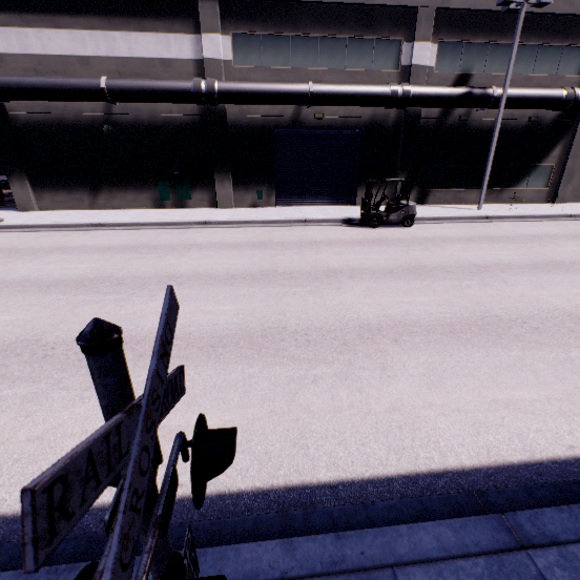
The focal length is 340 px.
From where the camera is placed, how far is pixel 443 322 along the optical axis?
7.51 m

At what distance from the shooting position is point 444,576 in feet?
9.03

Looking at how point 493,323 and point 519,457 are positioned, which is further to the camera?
point 493,323

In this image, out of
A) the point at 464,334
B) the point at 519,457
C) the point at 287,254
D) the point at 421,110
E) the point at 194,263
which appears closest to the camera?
the point at 519,457

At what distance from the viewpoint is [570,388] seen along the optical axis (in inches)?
211

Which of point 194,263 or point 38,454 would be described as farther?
point 194,263

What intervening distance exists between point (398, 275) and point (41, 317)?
9472 mm

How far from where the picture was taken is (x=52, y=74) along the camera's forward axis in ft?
57.4

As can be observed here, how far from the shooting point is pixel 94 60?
17.4 m

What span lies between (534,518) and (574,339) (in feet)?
16.9

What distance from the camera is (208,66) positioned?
17.7 meters

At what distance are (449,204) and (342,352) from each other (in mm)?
19180

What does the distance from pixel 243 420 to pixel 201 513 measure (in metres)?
1.37

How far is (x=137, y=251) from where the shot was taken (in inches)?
510

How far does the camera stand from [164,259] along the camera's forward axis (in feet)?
39.6

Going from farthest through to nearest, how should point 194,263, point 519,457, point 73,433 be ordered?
point 194,263 → point 73,433 → point 519,457

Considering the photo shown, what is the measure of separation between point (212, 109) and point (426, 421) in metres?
18.9

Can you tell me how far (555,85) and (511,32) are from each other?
423cm

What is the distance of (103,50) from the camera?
56.8ft

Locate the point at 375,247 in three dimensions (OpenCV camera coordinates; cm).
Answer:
(343, -166, 1334)

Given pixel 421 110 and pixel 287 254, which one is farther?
pixel 421 110

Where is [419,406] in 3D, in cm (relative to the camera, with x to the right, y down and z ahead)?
(199, 178, 503)

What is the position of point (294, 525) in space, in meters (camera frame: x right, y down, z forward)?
(0.05, 2.41, 3.36)
